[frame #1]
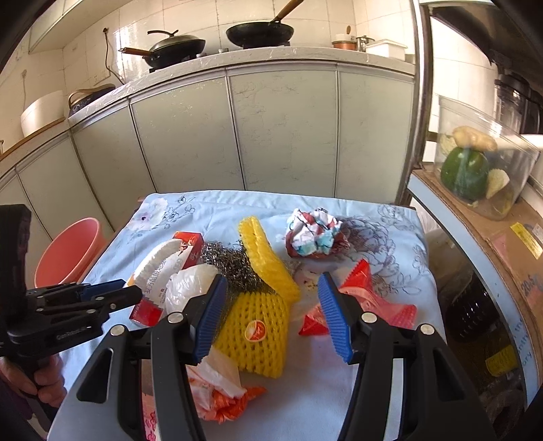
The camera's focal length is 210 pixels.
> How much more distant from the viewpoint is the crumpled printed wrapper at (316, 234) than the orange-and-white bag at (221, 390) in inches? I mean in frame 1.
4.9 inches
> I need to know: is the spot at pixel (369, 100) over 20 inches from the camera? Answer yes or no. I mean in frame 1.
yes
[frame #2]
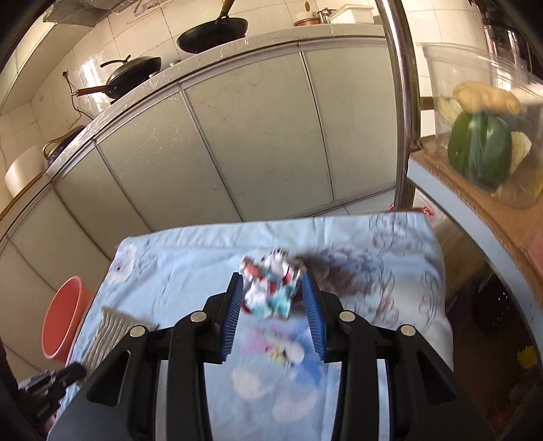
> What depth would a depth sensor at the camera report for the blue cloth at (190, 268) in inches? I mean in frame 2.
9.6 inches
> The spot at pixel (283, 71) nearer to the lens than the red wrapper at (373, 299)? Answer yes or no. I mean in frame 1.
no
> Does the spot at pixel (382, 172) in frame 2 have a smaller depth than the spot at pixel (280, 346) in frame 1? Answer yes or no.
no
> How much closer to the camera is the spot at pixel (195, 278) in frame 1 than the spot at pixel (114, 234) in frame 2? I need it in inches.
24.8 inches
